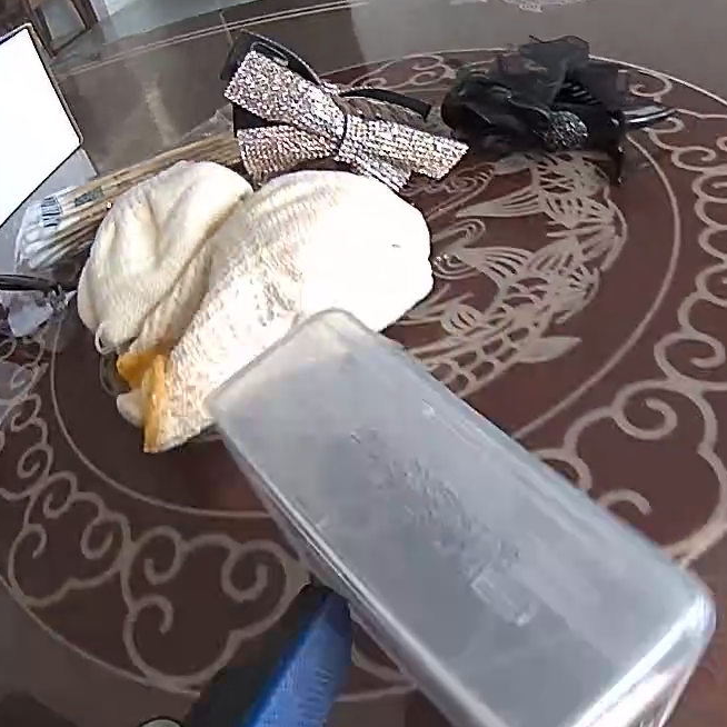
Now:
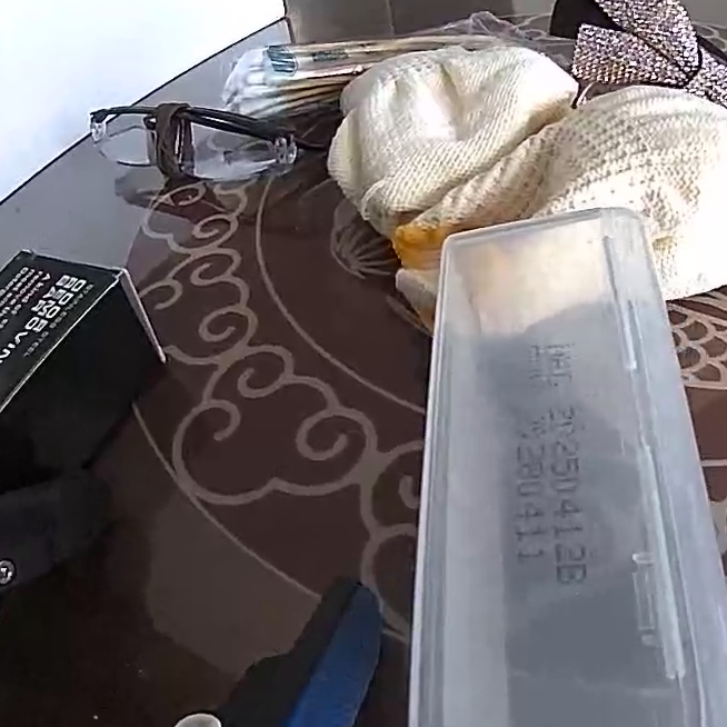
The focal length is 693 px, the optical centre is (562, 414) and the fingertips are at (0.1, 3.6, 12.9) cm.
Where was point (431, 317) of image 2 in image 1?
[146, 429]
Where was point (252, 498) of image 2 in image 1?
[58, 597]
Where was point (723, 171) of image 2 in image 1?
[319, 246]
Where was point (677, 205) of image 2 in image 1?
[289, 288]
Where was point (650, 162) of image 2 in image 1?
[262, 259]
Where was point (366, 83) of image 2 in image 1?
[99, 228]
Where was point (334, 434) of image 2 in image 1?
[103, 534]
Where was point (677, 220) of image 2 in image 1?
[293, 301]
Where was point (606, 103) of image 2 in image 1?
[248, 205]
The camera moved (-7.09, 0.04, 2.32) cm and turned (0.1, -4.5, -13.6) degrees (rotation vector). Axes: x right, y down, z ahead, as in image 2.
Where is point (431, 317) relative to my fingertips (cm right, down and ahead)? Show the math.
Match in image 1: (146, 429)
Lens distortion: too large to triangulate
Depth ≈ 15.6 cm
Right of the camera = (x - centre x) × depth / focal length = (431 - 562) × 15.6 / 693 = -2.9 cm
Down from the camera = (y - centre y) × depth / focal length = (317 - 414) × 15.6 / 693 = -2.2 cm
Offset = (right, down, depth) - fingertips = (-2.9, -2.2, 15.6) - (0.1, 3.6, 12.9) = (-3.0, -5.8, 2.7) cm
If I closed now, would that point be between the fingertips? no
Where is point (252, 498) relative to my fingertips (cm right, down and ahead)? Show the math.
Match in image 1: (58, 597)
Lens distortion: too large to triangulate
Depth ≈ 13.9 cm
Right of the camera ≈ -6.7 cm
Down from the camera ≈ 1.8 cm
Offset = (right, down, depth) - fingertips = (-6.7, 1.8, 13.9) - (0.1, 3.6, 12.9) = (-6.8, -1.8, 1.0) cm
If I closed now, would that point be between the fingertips? no
